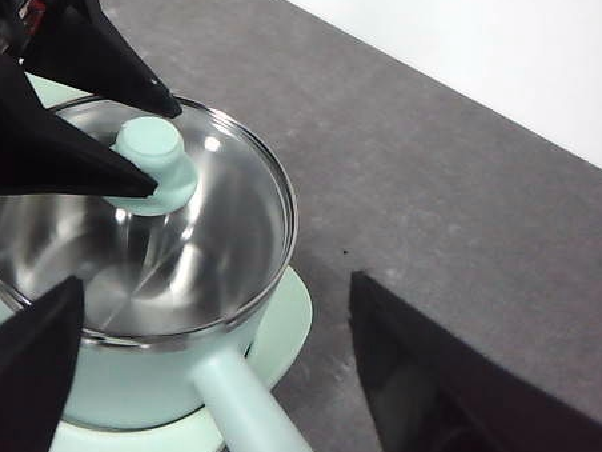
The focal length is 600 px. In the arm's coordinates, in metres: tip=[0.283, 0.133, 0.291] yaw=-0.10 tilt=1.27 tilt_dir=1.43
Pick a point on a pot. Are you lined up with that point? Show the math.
Pot: at (173, 368)
Going straight down, the gripper lands: below the picture
Gap right in the picture ≈ 0.000 m
Gap up in the picture ≈ 0.068 m
Picture right, in the arm's axes = (cos(yaw), sin(yaw)) = (cos(-0.10), sin(-0.10)) = (0.995, -0.100)
Picture up, in the arm's axes = (-sin(yaw), cos(yaw)) = (0.100, 0.995)
Move = gap right × picture right + gap up × picture up = 0.000 × (0.995, -0.100) + 0.068 × (0.100, 0.995) = (0.007, 0.068) m
Goal = tip + move = (0.283, 0.133) + (0.007, 0.068) = (0.290, 0.201) m
Distance to move = √(0.007² + 0.068²) = 0.068 m
Lined up (within 0.02 m)? 0.068 ≥ 0.02, so no
